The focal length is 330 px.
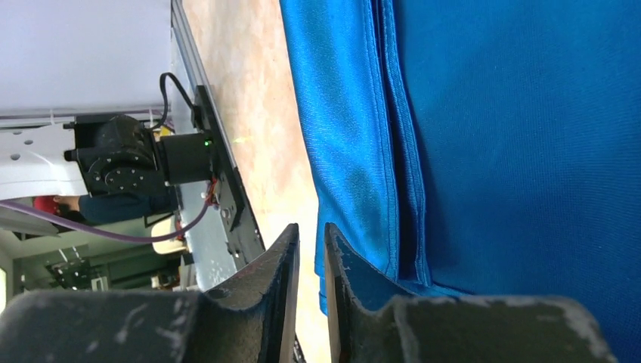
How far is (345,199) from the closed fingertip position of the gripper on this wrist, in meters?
0.03

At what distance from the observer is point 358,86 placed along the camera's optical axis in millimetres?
146

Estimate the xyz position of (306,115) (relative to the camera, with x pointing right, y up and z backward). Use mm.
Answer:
(-8, 37, -176)

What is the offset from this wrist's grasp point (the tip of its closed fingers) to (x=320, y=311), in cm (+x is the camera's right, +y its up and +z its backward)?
(0.3, -7.7, -10.0)

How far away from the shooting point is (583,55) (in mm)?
82

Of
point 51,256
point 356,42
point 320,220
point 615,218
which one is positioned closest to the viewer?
point 615,218

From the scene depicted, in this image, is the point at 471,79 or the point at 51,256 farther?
the point at 51,256

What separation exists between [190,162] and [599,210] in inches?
15.43

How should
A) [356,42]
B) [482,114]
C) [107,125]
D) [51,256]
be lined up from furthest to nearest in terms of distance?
1. [51,256]
2. [107,125]
3. [356,42]
4. [482,114]

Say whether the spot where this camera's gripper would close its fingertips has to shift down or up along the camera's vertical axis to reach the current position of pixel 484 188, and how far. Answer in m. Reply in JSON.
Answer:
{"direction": "up", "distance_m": 0.019}

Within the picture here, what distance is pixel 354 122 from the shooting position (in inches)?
5.97

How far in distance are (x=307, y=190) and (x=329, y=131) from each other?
76 millimetres

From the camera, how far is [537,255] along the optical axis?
10.0 centimetres

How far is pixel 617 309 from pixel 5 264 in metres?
5.20

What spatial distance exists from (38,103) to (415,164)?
29.52 inches

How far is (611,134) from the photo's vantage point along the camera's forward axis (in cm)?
8.0

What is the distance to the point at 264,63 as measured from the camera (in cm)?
26.2

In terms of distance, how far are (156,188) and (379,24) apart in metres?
0.34

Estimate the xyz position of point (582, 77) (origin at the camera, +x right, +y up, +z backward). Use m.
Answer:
(0.067, 0.027, -0.083)

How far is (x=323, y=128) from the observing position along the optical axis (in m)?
0.17

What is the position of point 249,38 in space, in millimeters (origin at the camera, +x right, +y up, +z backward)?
(-62, 126, -282)

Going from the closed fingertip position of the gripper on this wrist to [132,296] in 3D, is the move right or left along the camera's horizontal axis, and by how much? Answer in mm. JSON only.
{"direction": "left", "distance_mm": 16}

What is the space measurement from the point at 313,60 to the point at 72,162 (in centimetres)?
29.5

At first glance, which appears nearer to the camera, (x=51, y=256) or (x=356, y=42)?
(x=356, y=42)

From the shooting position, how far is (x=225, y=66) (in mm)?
353

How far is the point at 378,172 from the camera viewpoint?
5.70 inches
